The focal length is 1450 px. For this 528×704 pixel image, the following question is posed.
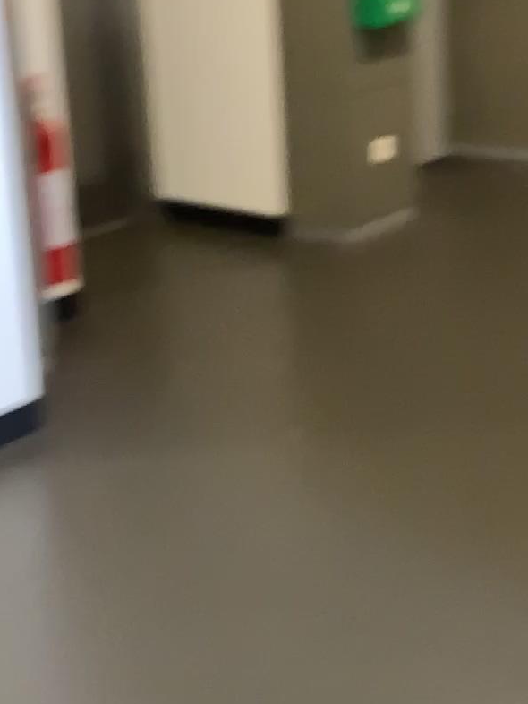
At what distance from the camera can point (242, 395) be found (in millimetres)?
4240

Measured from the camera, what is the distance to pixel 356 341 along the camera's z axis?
4610mm

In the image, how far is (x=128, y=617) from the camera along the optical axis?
10.2 feet

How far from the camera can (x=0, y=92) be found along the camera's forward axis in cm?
401

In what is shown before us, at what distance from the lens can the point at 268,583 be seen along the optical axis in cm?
318

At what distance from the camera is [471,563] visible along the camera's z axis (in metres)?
3.21
